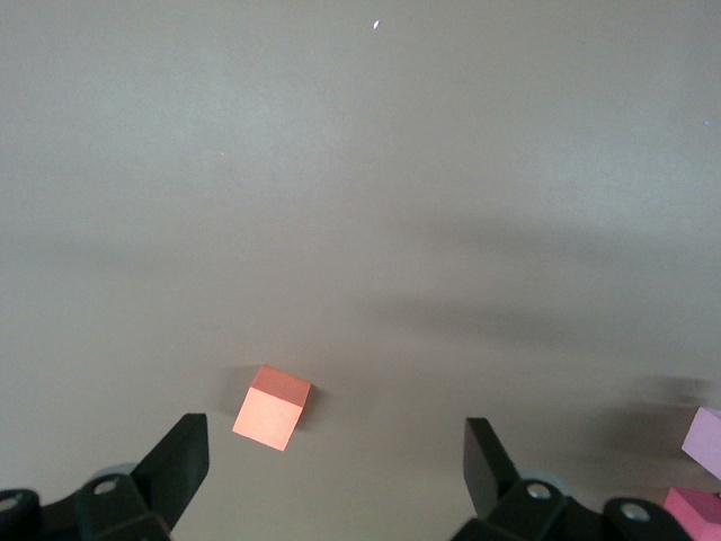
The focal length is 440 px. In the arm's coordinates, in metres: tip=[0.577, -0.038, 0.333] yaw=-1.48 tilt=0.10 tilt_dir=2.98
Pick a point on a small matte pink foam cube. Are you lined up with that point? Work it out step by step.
Small matte pink foam cube: pixel (276, 397)
Going straight down, the gripper lands at: (362, 274)
Offset right in the picture ≈ -0.096 m
Offset up in the picture ≈ -0.127 m
Picture right, in the arm's axes = (cos(yaw), sin(yaw)) = (cos(-1.48), sin(-1.48)) = (0.091, -0.996)
Picture up, in the arm's axes = (-sin(yaw), cos(yaw)) = (0.996, 0.091)
Move = offset right · picture right + offset up · picture up = -0.096 · (0.091, -0.996) + (-0.127) · (0.996, 0.091) = (-0.135, 0.084) m
Target = tip + move = (0.577, -0.038) + (-0.135, 0.084) = (0.442, 0.046) m
Distance to move = √((-0.135)² + 0.084²) = 0.159 m
Lined up (within 0.02 m)? 0.159 ≥ 0.02, so no
